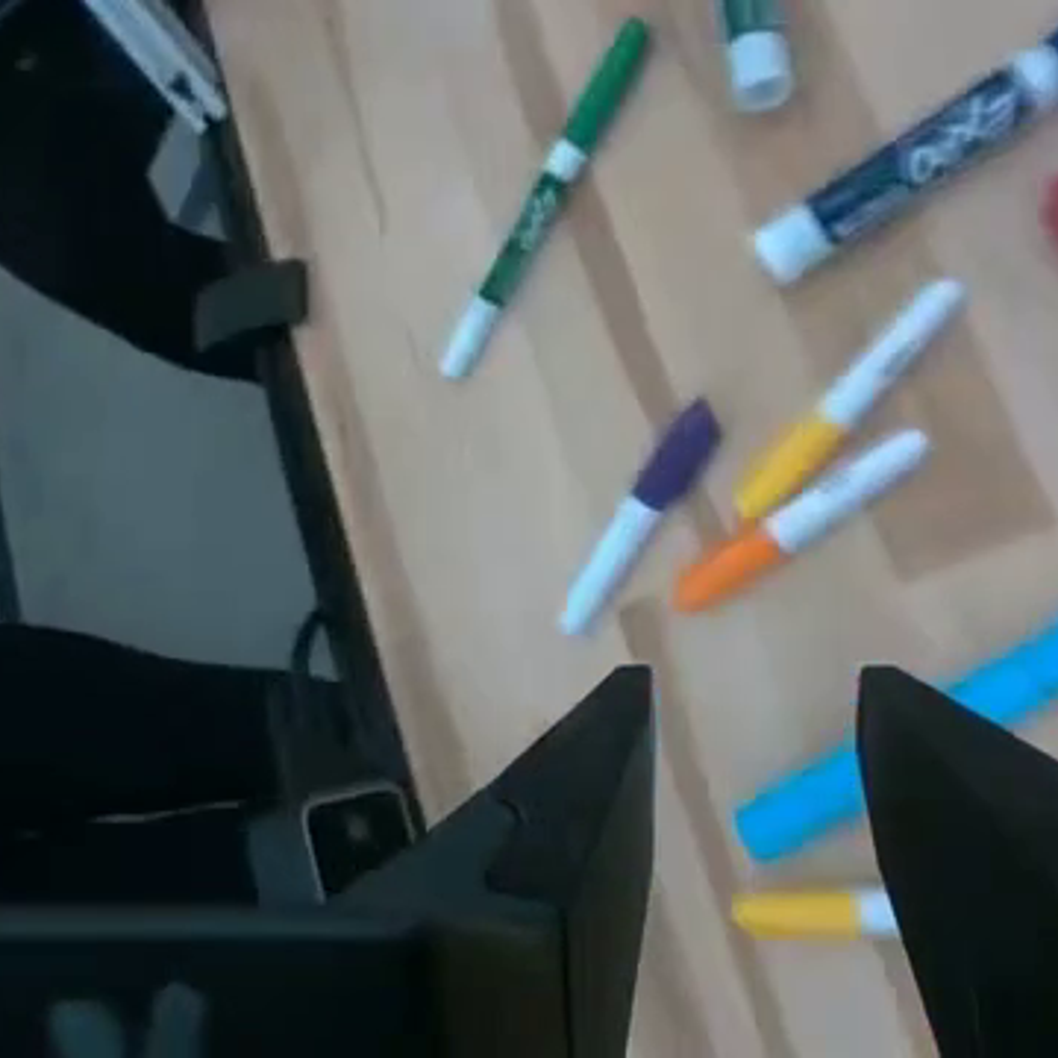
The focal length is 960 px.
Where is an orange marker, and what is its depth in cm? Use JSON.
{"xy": [868, 474], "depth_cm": 27.3}
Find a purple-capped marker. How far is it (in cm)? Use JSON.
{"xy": [683, 451], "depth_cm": 29.7}
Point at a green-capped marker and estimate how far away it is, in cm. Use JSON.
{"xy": [618, 69], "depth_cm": 31.6}
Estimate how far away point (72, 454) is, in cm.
153.3
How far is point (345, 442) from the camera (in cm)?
36.5
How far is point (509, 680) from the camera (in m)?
0.327
